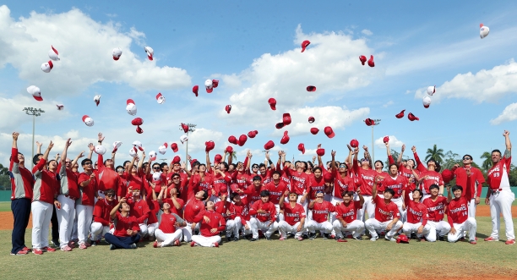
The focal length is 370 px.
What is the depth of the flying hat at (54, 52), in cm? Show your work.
Opposite edges: (51, 44), (55, 60)
Physical size ≈ 40.1 cm
Size in the image = √((55 - 51)² + (60 - 44)²) = 16 px
Distance = focal length × physical size / size in the image = 370 × 40.1 / 16 = 927.3 cm
